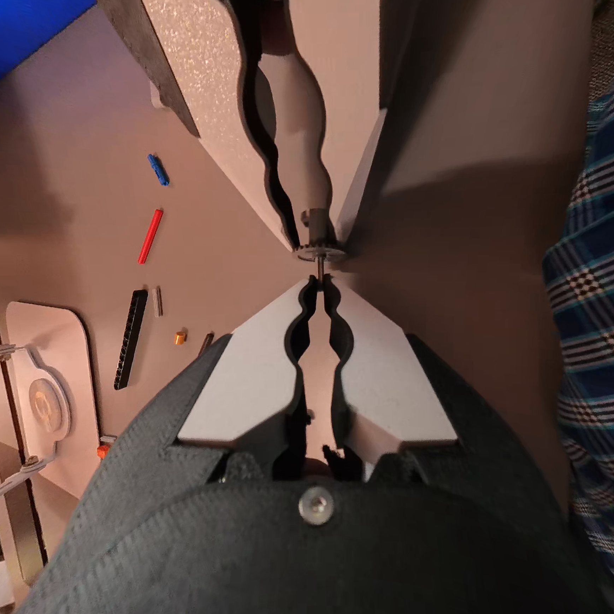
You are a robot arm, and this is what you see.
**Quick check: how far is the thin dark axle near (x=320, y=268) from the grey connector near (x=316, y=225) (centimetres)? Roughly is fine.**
2 cm

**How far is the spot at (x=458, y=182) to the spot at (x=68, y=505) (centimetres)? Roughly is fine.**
53 cm

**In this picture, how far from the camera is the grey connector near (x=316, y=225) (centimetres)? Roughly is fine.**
13 cm

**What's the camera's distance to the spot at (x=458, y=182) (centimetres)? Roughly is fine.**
13 cm

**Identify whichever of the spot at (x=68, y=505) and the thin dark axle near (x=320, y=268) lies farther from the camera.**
The spot at (x=68, y=505)

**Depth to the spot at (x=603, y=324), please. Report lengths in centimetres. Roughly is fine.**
8 cm

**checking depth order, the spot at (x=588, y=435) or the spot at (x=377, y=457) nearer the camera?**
The spot at (x=377, y=457)

